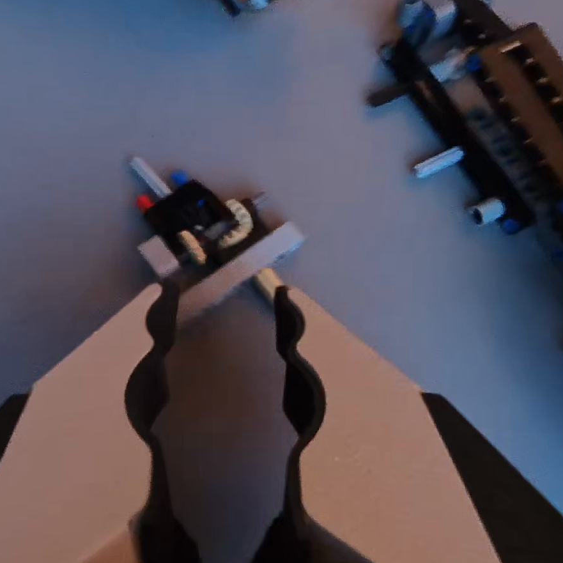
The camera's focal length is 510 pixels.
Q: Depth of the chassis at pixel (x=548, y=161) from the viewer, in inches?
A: 6.8 in
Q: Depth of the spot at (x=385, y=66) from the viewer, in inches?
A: 8.4 in
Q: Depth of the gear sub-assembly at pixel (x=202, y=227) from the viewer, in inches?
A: 6.7 in
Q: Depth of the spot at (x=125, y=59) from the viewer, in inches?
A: 8.2 in
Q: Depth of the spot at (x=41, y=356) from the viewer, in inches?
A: 6.4 in
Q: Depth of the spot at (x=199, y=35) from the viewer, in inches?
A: 8.5 in
